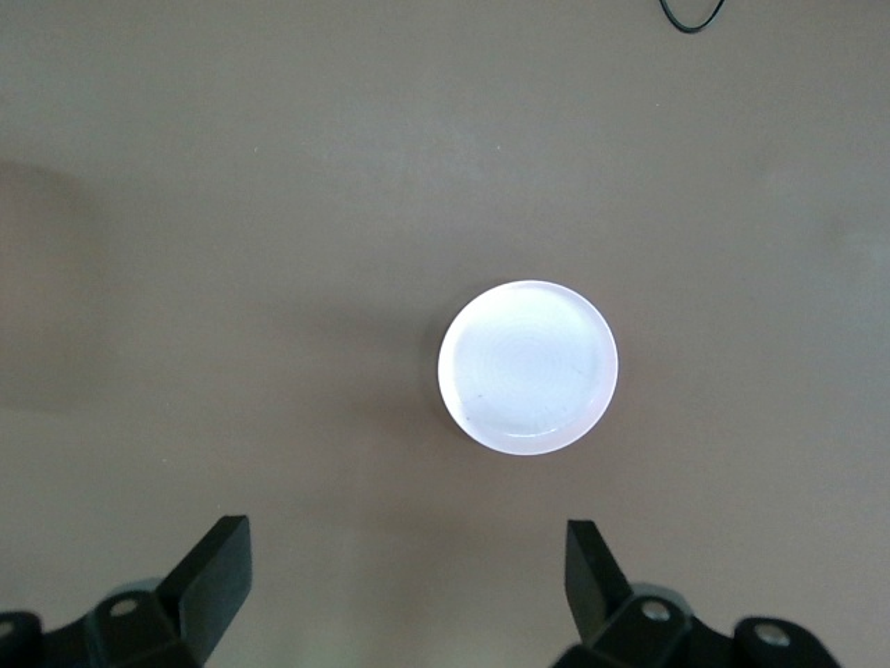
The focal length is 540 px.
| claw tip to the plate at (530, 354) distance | 16.5 inches |
